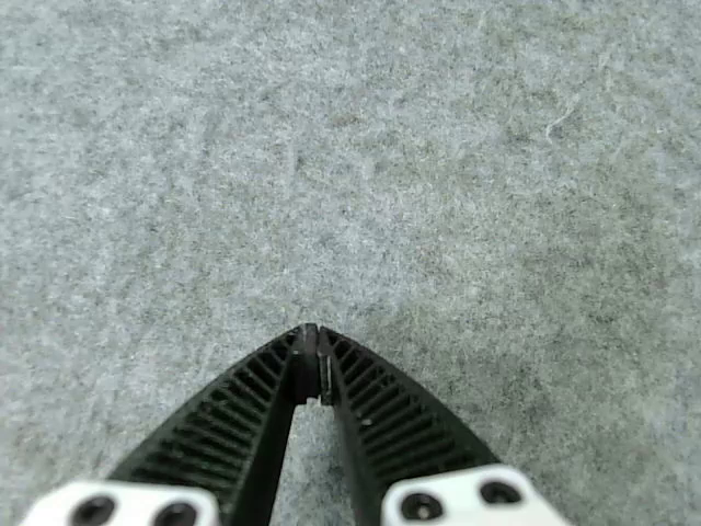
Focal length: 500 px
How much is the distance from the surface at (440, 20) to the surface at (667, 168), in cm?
Best guess: 9.4cm.

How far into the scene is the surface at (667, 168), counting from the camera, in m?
Maybe 0.166m.

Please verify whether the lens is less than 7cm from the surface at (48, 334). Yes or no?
no

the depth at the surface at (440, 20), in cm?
Close to 18.5cm.

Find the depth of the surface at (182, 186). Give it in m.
Around 0.166m.

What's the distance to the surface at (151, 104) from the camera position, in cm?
Close to 17.6cm.

